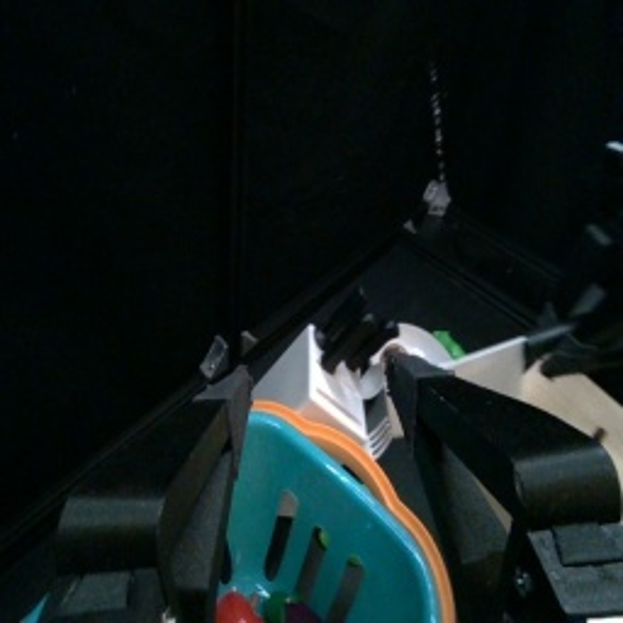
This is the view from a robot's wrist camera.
farther object (point 195,551 | point 302,178) = point 302,178
farther item, point 475,276 vs point 166,577 = point 475,276
deeper of point 356,195 and point 582,446 = point 356,195
point 69,375 distance to camera (centimeters) = 31
true distance point 356,195 to point 475,276 (centimeters) = 26
